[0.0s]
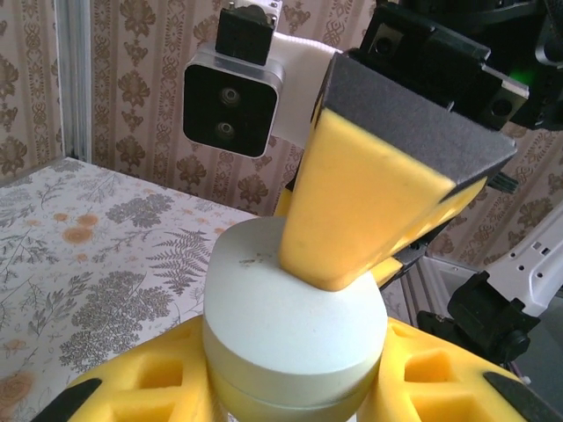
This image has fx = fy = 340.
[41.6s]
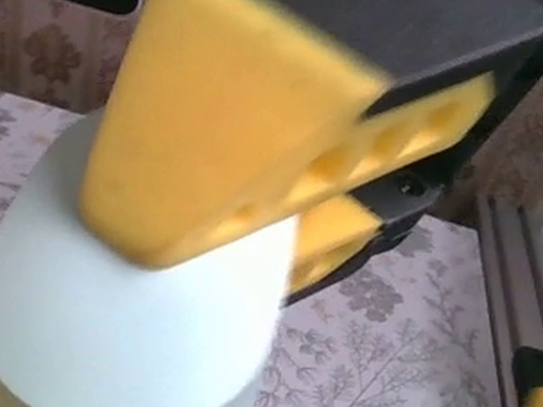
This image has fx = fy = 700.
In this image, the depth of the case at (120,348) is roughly 8.6 cm.
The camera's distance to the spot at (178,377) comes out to 8.5 cm.
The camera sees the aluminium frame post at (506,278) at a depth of 64.2 cm.
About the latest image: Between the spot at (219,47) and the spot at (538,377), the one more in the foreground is the spot at (219,47).
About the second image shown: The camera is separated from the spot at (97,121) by 11.0 cm.
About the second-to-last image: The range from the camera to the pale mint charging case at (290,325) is 6.8 cm.
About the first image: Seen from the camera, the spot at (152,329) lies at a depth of 41.0 cm.
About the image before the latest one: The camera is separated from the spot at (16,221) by 50.2 cm.
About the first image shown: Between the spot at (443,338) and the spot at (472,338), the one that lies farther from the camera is the spot at (443,338).
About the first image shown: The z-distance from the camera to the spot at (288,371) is 6.1 cm.
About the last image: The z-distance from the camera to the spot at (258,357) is 8.8 cm.
